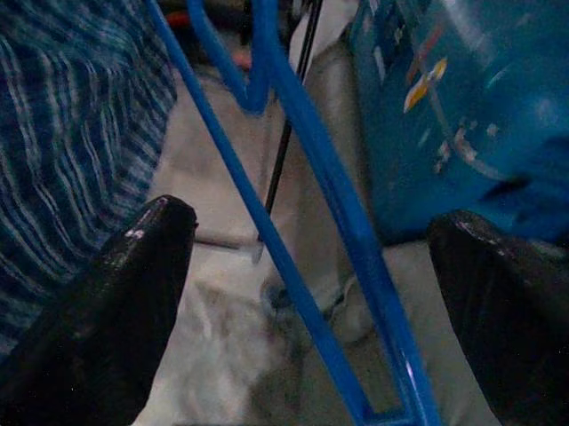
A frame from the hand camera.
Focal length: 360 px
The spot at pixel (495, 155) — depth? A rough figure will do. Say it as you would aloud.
Thirty-two centimetres

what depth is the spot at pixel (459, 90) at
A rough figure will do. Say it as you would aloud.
Thirty-six centimetres

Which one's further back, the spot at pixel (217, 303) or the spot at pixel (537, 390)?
The spot at pixel (217, 303)

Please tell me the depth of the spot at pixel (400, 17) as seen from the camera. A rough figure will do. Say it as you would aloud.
Fifty-three centimetres

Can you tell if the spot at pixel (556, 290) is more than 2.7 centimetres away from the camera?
Yes

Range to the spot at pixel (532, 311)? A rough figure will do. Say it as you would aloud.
Six centimetres

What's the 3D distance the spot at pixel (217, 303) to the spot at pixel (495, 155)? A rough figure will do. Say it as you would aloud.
Seventy centimetres

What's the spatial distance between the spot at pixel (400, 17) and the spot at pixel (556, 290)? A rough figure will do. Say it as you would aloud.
Fifty-seven centimetres

